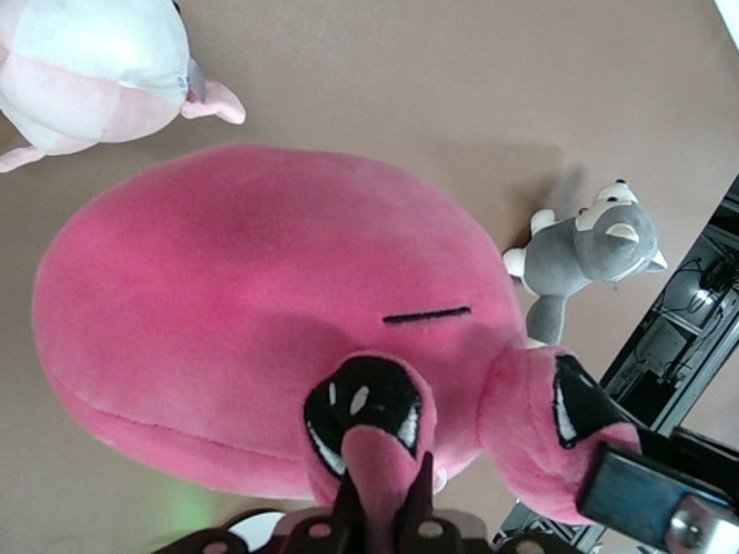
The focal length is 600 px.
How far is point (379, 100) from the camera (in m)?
0.602
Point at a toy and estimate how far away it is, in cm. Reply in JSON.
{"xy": [268, 307], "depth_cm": 18.1}
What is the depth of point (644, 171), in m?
0.959
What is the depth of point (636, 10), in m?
0.769
